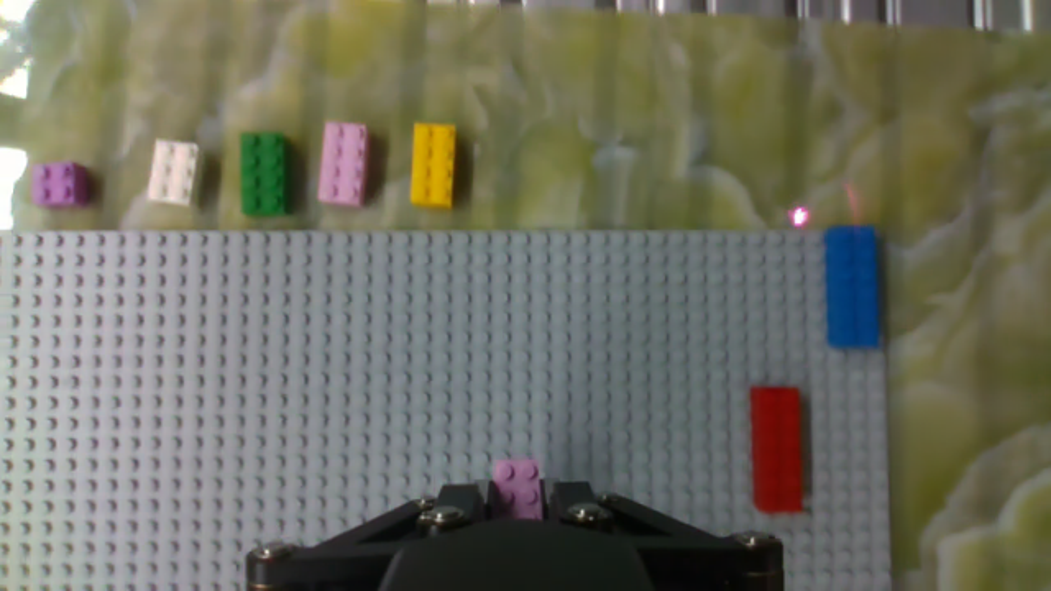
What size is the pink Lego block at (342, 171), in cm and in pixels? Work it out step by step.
Actual size ~ 3.2 cm
Endpoints: (340, 203), (347, 123)
Size in pixels = sqrt((347 - 340)**2 + (203 - 123)**2) = 80 px
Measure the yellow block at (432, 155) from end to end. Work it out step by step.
Actual size ~ 3.2 cm
Endpoints: (431, 205), (434, 125)
Size in pixels = sqrt((434 - 431)**2 + (205 - 125)**2) = 80 px
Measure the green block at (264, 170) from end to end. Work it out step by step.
Actual size ~ 3.2 cm
Endpoints: (264, 133), (264, 215)
Size in pixels = 215 - 133 = 82 px
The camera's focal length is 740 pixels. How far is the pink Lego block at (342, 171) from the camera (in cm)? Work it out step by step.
Distance = focal length * actual size / size in pixels = 740 * 3.2 / 80 = 29.6 cm
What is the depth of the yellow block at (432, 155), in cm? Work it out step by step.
Distance = focal length * actual size / size in pixels = 740 * 3.2 / 80 = 29.6 cm
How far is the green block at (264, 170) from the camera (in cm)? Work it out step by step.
Distance = focal length * actual size / size in pixels = 740 * 3.2 / 82 = 28.9 cm
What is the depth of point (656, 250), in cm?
30.2
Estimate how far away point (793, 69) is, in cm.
31.2
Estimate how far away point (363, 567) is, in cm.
12.9
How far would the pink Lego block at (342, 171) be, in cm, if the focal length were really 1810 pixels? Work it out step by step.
Distance = focal length * actual size / size in pixels = 1810 * 3.2 / 80 = 72.4 cm
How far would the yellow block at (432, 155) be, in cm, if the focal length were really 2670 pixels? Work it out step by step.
Distance = focal length * actual size / size in pixels = 2670 * 3.2 / 80 = 106.8 cm
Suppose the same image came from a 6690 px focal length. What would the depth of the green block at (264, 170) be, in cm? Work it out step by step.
Distance = focal length * actual size / size in pixels = 6690 * 3.2 / 82 = 261.1 cm
